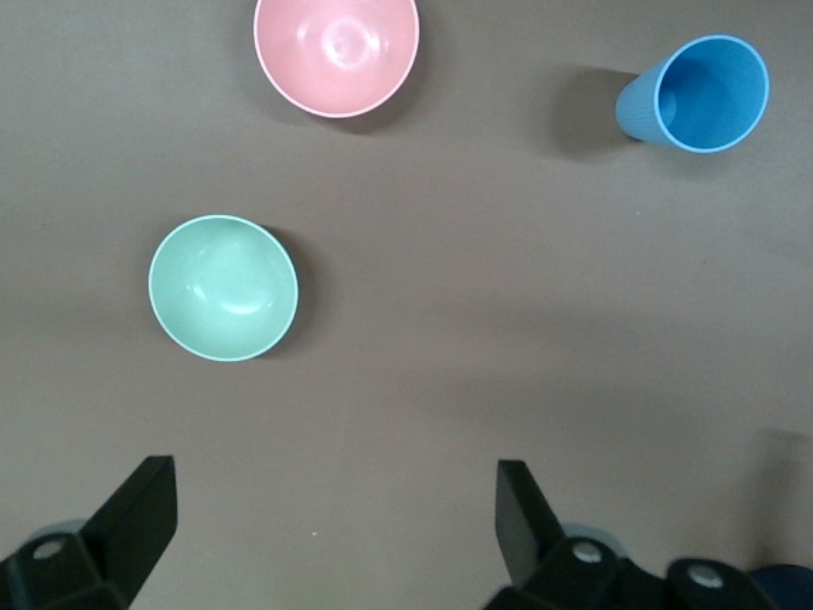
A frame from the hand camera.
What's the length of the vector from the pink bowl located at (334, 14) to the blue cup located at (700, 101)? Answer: About 32.2 centimetres.
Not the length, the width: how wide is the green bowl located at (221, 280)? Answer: Close to 13.4 centimetres.
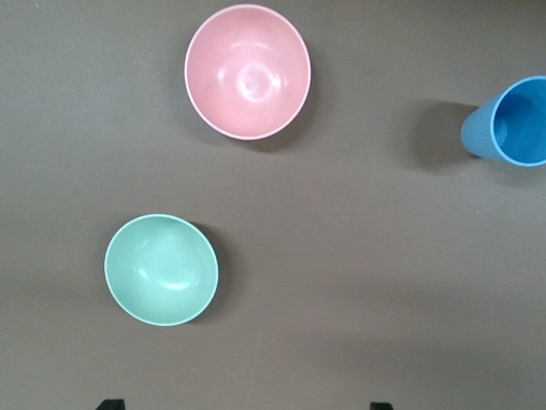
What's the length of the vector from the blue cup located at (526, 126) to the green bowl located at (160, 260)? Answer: About 45.9 centimetres.
